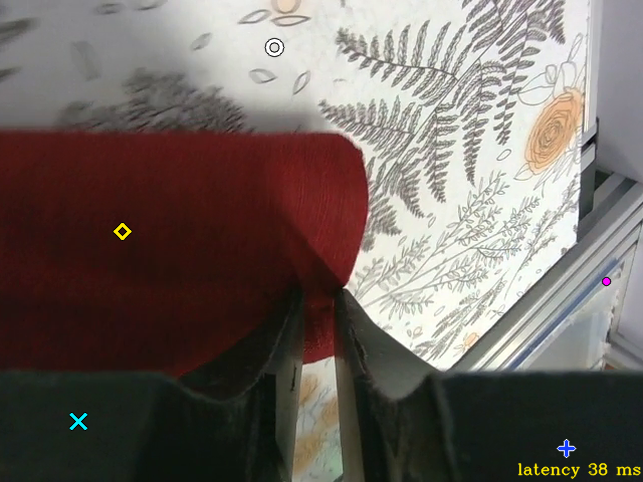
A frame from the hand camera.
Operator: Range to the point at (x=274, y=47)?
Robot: roughly 11.4cm
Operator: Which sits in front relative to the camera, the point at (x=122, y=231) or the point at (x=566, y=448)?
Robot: the point at (x=566, y=448)
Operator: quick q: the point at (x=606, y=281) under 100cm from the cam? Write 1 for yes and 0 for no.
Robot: 1
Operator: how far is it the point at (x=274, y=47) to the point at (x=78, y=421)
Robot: roughly 10.4cm
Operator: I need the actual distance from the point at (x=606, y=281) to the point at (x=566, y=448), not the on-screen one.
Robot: roughly 42.8cm
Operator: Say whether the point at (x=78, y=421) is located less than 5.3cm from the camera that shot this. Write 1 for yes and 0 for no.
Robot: 1
